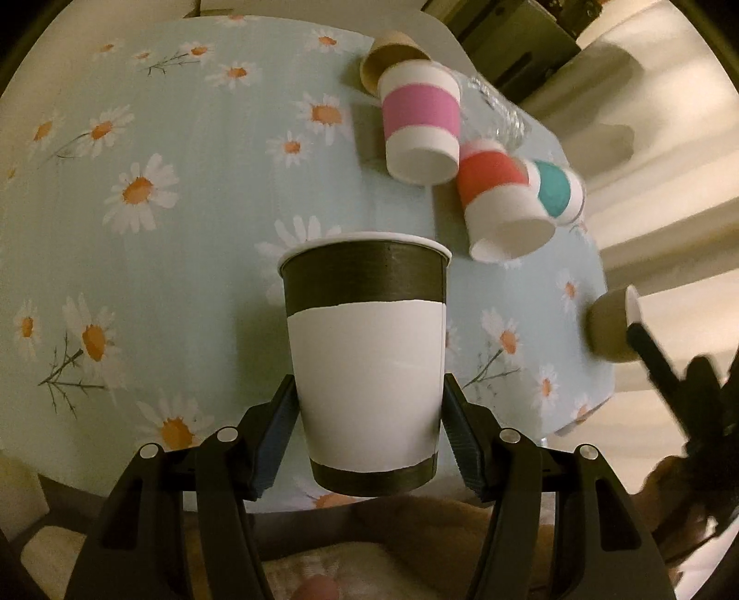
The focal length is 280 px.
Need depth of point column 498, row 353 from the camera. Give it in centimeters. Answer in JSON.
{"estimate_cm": 21.7}
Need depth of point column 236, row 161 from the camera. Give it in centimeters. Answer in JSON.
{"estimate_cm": 16.1}
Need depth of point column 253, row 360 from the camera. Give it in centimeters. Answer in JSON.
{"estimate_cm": 14.6}
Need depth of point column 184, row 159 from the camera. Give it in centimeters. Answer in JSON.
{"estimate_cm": 14.5}
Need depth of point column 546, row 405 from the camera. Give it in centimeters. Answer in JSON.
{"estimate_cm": 23.5}
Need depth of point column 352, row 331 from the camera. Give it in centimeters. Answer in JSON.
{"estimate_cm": 8.8}
